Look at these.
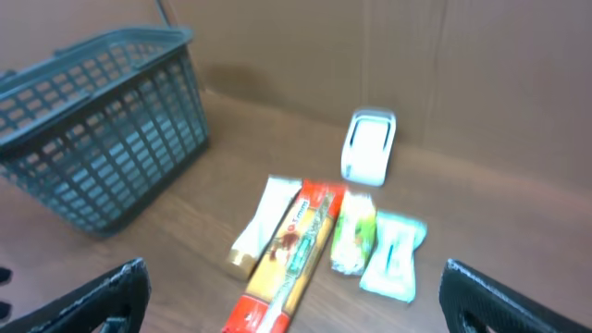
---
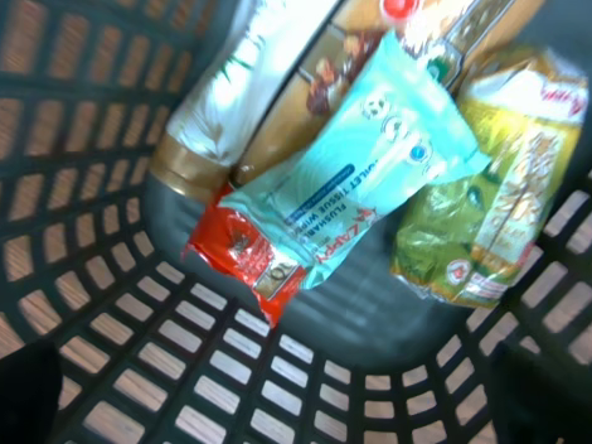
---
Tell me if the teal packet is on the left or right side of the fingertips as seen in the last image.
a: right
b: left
a: right
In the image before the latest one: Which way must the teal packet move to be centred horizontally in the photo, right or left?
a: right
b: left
b: left
